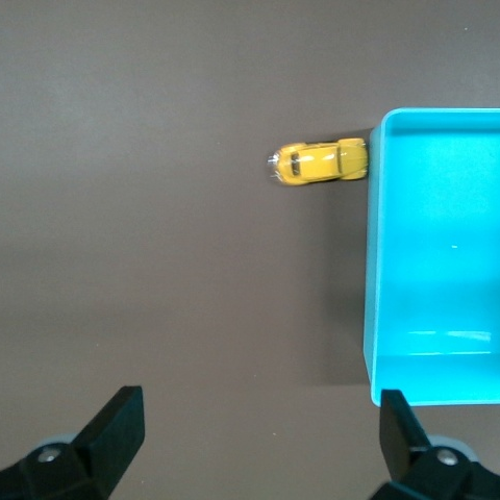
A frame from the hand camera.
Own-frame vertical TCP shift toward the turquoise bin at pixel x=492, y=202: up
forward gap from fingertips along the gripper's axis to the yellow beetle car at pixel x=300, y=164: 0.315 m
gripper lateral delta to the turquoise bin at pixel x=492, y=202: right: 0.265 m
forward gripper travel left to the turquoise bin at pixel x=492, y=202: 0.349 m
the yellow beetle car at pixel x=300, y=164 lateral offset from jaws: right: 0.023 m
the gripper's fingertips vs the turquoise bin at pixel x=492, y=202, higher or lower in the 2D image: lower
